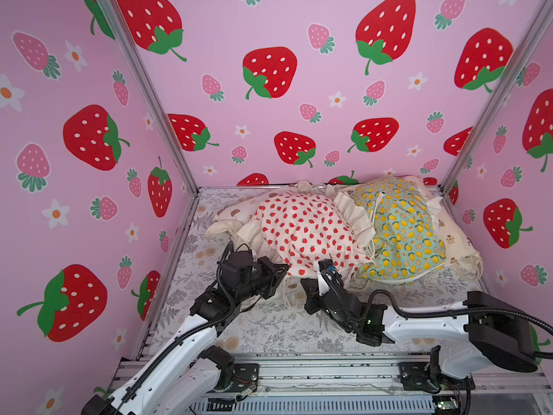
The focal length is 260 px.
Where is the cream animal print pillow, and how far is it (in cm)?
(461, 253), 93.3 cm
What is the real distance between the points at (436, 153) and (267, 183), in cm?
77.3
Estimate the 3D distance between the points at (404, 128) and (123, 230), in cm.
105.4
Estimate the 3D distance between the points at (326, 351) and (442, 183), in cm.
93.9
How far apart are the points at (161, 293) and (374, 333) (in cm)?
78.6
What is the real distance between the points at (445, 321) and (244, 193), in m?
0.968
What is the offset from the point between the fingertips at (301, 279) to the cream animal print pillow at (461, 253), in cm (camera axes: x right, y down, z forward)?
56.2, -5.4, 15.3
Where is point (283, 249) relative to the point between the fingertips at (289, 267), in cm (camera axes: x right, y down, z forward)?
-1.9, -4.9, 2.5
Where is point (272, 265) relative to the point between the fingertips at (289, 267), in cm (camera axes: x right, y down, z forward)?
-4.5, -1.3, -3.7
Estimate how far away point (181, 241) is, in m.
1.103
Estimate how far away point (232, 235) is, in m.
1.027
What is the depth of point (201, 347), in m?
0.516
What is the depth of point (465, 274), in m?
0.967
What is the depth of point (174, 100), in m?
0.952
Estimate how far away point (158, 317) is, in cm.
88.3
